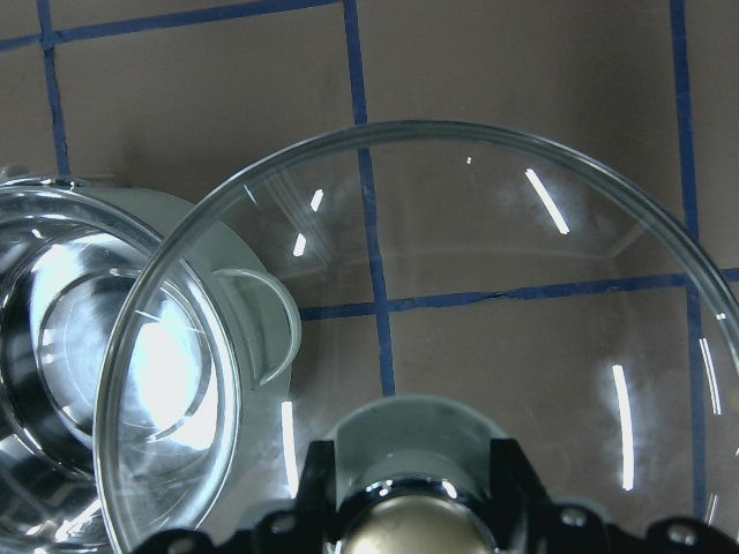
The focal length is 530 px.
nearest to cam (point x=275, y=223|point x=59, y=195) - Point x=59, y=195.
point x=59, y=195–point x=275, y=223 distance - 15.5cm.
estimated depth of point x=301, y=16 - 40.3cm.
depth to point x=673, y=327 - 40.3cm.
